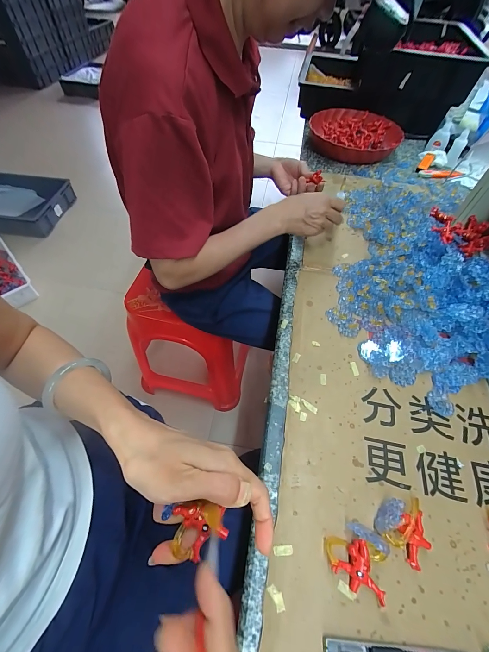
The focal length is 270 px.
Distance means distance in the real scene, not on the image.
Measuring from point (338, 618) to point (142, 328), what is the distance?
70.6 centimetres

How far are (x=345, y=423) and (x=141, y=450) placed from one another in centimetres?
24.8

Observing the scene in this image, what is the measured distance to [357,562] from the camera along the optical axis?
258mm

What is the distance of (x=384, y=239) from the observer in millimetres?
514

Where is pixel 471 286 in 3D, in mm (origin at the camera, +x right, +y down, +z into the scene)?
(352, -61, 425)

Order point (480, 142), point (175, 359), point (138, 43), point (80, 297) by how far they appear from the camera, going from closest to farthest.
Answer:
1. point (138, 43)
2. point (480, 142)
3. point (175, 359)
4. point (80, 297)

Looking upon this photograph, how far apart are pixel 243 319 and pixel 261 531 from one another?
1.427 ft

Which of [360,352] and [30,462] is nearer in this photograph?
[30,462]

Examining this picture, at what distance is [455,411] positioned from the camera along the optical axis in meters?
0.359

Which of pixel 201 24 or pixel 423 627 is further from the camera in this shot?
pixel 201 24

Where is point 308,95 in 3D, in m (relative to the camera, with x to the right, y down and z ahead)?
(0.197, -0.710, 0.842)

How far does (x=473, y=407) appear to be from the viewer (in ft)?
1.196

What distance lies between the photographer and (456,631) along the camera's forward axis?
0.806 ft

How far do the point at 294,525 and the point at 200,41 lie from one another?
1.913 ft

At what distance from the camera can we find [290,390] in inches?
14.41

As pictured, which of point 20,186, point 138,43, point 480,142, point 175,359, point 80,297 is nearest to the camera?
point 138,43

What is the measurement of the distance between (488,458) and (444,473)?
0.211ft

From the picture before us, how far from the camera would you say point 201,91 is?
33.8 cm

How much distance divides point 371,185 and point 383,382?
0.513 meters

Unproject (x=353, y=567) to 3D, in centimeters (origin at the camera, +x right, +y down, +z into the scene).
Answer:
(10.2, 22.8, 25.8)

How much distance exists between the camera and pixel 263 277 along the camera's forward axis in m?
0.911

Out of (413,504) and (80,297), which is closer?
(413,504)

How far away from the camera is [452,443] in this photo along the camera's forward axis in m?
0.337
